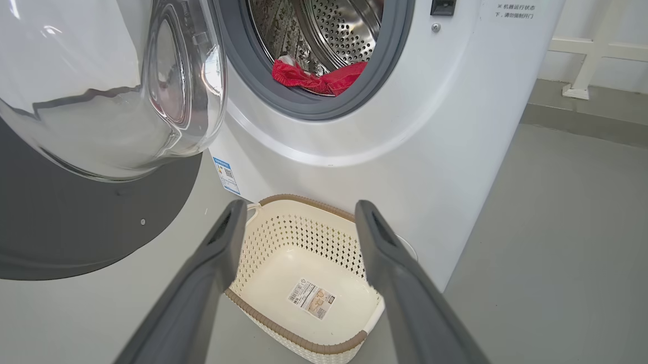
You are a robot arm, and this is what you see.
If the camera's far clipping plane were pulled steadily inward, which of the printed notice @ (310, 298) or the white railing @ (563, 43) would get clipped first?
The white railing
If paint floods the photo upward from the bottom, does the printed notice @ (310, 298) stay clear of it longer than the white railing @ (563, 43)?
No
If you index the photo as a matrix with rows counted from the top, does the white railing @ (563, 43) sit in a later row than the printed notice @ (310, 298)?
No
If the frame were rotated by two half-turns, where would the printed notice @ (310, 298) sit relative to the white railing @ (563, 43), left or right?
Left
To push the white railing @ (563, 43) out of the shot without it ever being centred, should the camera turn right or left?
Left
